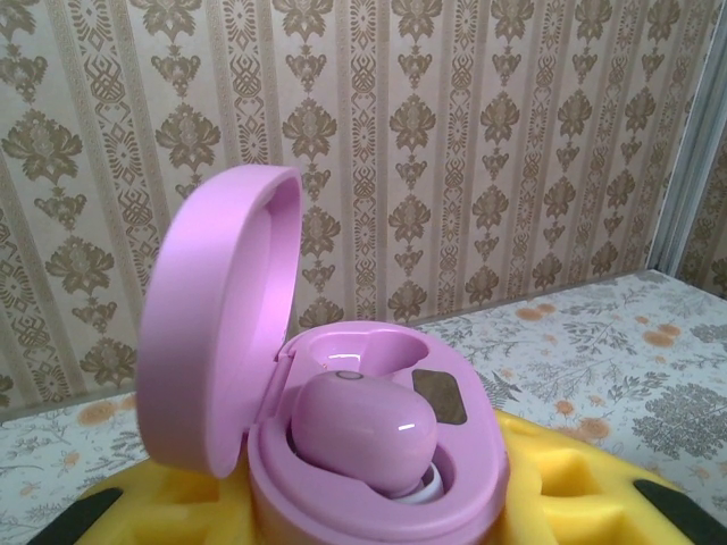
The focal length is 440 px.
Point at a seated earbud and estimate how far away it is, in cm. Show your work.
Location: (365, 428)
Endpoints: (297, 399), (432, 457)
Size in the image = sqrt((432 - 297)^2 + (457 - 399)^2) = 147 px
True size ≈ 2.0 cm
Depth = focal length * true size / size in the image = 440 * 2.0 / 147 = 6.0 cm
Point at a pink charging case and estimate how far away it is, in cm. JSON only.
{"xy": [210, 396], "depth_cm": 4.9}
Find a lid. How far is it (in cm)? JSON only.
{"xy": [216, 317], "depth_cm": 4.4}
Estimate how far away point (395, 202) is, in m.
0.633
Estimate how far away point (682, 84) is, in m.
0.746
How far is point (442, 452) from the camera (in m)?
0.065
